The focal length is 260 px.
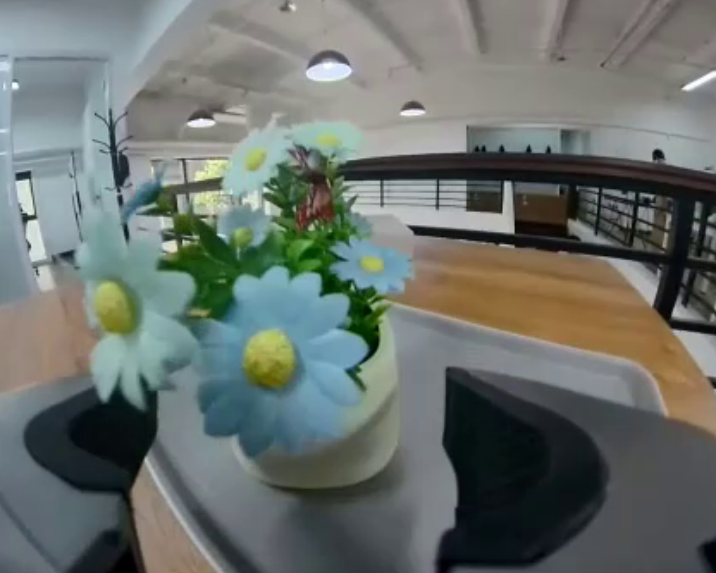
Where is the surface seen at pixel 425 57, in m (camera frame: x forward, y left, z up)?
(4.702, -1.834, 5.100)

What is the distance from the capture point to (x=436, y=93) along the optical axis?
5.64m

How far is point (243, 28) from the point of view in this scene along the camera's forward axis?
2.64 meters

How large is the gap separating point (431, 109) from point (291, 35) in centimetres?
412.3

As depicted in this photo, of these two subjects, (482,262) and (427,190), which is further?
(427,190)

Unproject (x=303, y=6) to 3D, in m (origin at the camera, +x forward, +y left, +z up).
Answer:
(2.510, 0.574, 4.132)

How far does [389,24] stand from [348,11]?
1.03 meters

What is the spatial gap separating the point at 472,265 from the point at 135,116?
21.226 feet

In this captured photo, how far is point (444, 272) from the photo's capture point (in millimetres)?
471

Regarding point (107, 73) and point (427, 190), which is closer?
point (107, 73)

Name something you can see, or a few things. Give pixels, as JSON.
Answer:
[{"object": "tray", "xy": [560, 365]}, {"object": "potted flower", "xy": [298, 327]}]

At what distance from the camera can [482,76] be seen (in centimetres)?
504.6

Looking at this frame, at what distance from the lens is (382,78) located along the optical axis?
5.58m

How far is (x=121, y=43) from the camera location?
118.5 centimetres

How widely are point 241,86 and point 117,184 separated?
491.0 centimetres

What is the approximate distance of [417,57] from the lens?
4682mm

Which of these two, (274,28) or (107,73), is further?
(274,28)

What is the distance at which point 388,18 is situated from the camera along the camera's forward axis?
319.7 cm
